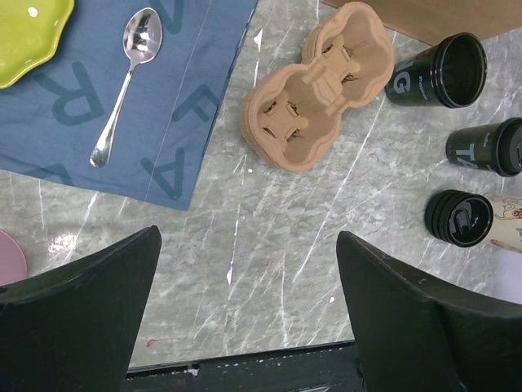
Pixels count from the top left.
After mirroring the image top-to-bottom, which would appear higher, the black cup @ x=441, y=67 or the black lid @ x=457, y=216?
the black lid
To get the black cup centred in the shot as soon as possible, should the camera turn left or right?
right
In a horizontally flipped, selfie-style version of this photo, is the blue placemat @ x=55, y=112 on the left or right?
right
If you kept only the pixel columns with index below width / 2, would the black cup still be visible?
no
